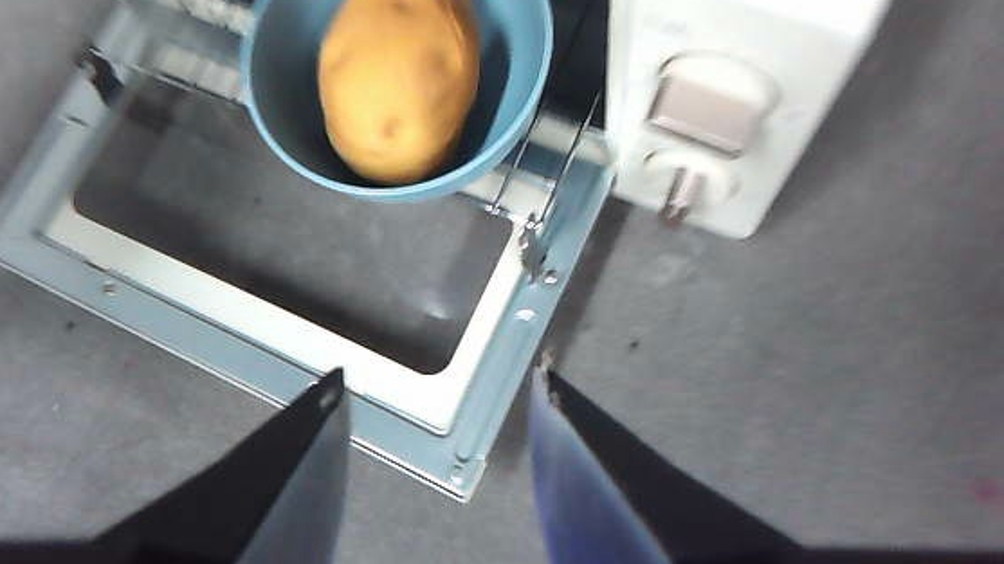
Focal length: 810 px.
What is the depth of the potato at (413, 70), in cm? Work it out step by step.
Physical size ≈ 6.2 cm
Opposite edges: (318, 70), (478, 70)
Size in the image = 478 - 318 = 160 px
Distance from the camera = focal length · physical size / size in the image = 810 · 6.2 / 160 = 31.4 cm
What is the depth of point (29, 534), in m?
0.41
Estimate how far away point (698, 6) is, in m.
0.23
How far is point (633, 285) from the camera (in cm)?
40.1
